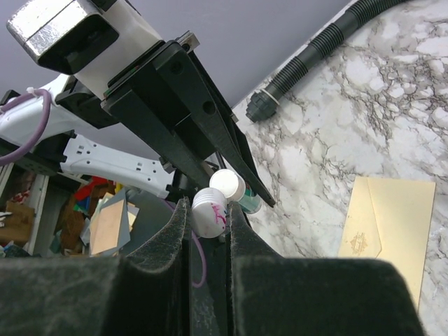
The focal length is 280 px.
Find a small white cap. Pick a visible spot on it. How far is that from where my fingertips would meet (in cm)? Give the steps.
Where the fingertips would meet: pixel (215, 206), depth ≈ 14.9 cm
Small white cap: pixel (225, 180), depth ≈ 16.0 cm
Ahead = object depth - fingertip depth = 16.0 - 14.9 = 1.1 cm
Right of the fingertips ≈ 0.5 cm
Down from the fingertips ≈ -1.4 cm
Distance = √(ahead² + right² + down²) = √(1.1² + 0.5² + (-1.4)²) = 1.8 cm
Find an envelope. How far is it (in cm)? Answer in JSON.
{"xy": [388, 220], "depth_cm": 40.2}
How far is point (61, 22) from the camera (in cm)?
13.3
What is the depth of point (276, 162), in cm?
58.5
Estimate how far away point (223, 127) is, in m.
0.187
